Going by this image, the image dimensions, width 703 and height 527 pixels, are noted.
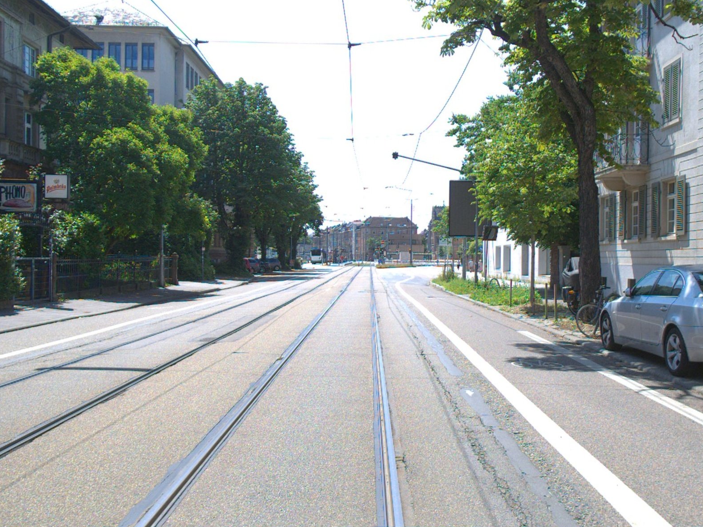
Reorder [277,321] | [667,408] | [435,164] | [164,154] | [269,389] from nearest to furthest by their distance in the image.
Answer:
[667,408]
[269,389]
[277,321]
[164,154]
[435,164]

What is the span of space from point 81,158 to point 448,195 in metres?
19.7

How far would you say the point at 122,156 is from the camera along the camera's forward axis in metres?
30.6

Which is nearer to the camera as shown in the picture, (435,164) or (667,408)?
(667,408)

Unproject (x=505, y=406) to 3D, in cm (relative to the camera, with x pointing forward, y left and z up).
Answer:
(773, -166, -148)

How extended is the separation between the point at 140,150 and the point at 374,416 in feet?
82.5

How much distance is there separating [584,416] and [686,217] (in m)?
15.2

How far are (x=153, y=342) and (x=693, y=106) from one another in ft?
52.1

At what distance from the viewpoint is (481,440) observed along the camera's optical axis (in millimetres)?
6179

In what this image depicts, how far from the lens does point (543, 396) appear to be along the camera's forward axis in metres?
8.36

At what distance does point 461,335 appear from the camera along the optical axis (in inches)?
593

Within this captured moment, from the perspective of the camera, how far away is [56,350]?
12.8 m

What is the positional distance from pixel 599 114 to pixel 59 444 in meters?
15.1

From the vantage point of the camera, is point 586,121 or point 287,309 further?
point 287,309

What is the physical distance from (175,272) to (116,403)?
1335 inches

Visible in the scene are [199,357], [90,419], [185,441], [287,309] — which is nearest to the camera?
[185,441]

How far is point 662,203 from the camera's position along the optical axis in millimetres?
22131

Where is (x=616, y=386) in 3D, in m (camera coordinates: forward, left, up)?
(9.12, -3.40, -1.50)

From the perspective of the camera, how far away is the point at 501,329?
1675 cm

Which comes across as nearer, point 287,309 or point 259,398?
point 259,398

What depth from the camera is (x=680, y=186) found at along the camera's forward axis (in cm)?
2062

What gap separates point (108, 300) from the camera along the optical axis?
1095 inches

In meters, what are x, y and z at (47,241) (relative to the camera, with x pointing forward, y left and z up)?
(25.49, 10.52, 0.73)
